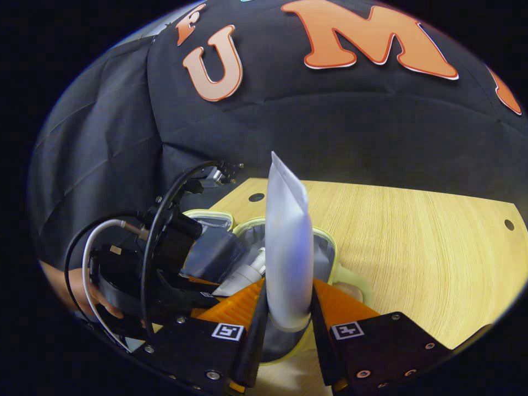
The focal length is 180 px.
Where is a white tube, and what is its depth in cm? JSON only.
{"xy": [287, 241], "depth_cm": 9.2}
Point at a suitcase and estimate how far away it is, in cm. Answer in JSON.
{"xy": [327, 247], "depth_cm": 27.3}
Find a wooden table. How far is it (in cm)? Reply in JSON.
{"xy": [425, 247], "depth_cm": 25.1}
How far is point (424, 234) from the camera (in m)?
0.279
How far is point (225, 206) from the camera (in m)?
0.556
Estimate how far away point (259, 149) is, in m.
0.522
